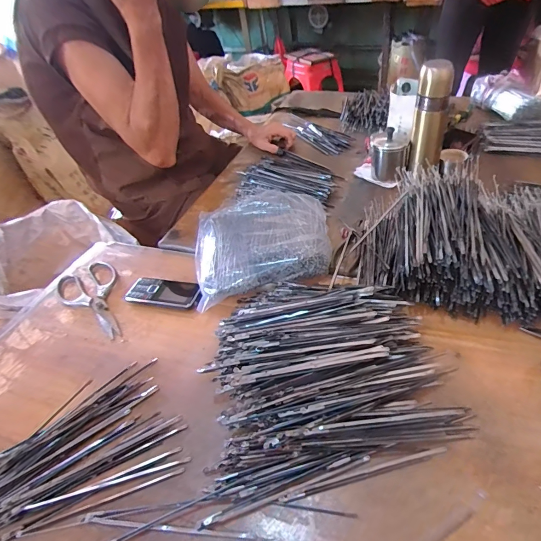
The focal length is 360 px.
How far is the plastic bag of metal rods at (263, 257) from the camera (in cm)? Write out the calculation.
Endpoints: (195, 267), (327, 224)
Real span ≈ 24.5 cm
Span in pixels = √((327 - 195)² + (267 - 224)²) = 139 px
Depth = focal length · real span / span in pixels = 360 · 24.5 / 139 = 63.5 cm
